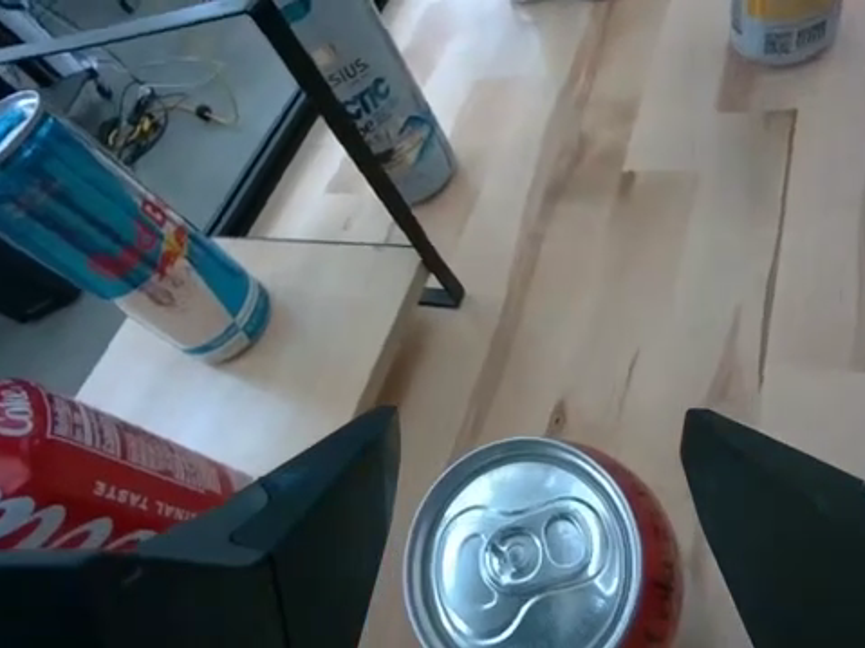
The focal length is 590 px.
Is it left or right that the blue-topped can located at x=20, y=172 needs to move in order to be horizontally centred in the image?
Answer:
Right
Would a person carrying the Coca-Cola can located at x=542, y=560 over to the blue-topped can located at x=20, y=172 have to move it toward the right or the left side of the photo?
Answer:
Left
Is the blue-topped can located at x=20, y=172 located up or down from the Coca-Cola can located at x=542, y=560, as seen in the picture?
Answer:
Up
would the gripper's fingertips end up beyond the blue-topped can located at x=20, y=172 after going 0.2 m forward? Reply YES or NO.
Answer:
YES
